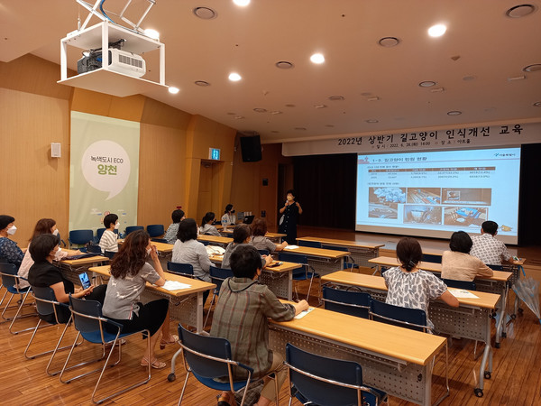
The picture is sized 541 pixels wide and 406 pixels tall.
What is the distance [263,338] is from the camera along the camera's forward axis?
231 cm

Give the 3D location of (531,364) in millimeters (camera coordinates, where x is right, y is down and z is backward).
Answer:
(2528, 1568, -3533)

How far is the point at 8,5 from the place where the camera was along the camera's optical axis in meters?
4.01

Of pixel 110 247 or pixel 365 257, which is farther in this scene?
pixel 365 257

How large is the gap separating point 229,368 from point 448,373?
90.9 inches

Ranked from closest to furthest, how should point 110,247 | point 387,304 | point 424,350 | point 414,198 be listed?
point 424,350 → point 387,304 → point 110,247 → point 414,198

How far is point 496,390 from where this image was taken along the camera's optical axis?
3037mm

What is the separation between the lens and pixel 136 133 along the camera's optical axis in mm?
8273

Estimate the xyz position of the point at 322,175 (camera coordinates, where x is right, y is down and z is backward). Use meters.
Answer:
(2.07, -1.10, -14.59)

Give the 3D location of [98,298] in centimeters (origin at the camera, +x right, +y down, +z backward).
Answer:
(-154, 85, -328)

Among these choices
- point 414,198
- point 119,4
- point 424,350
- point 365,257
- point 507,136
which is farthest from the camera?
point 414,198

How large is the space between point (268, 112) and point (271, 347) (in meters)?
6.79

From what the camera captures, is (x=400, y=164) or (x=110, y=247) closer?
(x=110, y=247)

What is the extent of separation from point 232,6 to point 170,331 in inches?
150

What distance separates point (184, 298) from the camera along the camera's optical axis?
3.52 m

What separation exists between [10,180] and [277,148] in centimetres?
883

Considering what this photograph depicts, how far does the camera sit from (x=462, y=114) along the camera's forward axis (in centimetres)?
777

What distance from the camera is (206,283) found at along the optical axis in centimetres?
339

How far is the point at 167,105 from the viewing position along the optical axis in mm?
8656

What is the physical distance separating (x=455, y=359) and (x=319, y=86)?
489 centimetres

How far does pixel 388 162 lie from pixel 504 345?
6.90 metres

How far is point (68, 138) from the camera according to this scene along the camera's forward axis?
23.5ft
